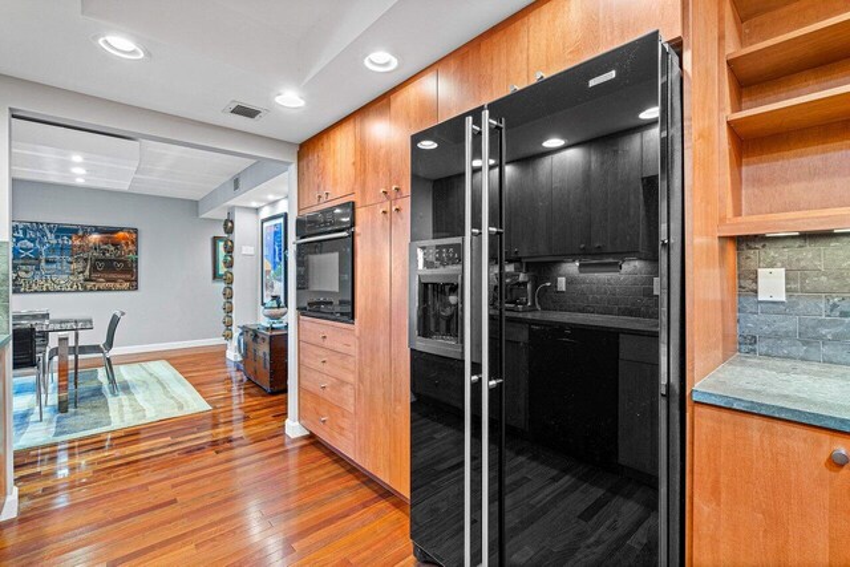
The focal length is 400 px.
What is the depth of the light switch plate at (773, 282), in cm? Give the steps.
Endpoints: (771, 267), (771, 301)
Actual size ≈ 12.1 cm
Apparent size = 301 - 267 = 34 px
Distance from the camera = focal length · actual size / apparent size = 400 · 12.1 / 34 = 142.4 cm
